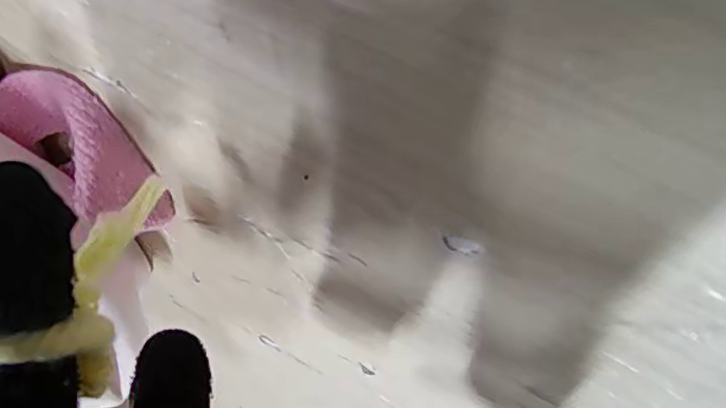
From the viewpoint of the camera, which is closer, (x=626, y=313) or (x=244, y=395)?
(x=626, y=313)

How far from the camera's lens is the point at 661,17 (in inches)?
3.14

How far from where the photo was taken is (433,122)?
107mm

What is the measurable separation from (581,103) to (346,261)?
7.6cm

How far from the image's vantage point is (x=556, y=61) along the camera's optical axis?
89 mm

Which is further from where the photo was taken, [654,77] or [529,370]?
[529,370]

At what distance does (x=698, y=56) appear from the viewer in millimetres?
81

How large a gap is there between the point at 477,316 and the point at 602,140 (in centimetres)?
6.0

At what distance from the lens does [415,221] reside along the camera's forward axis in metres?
0.13

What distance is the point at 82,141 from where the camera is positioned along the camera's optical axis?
158 millimetres

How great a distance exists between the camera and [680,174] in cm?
9.4

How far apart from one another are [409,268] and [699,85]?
71mm

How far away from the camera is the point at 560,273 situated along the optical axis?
0.398ft

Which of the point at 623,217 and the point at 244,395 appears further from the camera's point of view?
the point at 244,395

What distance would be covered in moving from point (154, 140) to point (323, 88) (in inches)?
2.58

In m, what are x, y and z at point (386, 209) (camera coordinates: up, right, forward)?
(-0.001, 0.004, 0.133)

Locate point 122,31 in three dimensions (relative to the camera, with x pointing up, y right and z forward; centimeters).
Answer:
(3.6, -5.0, 12.9)
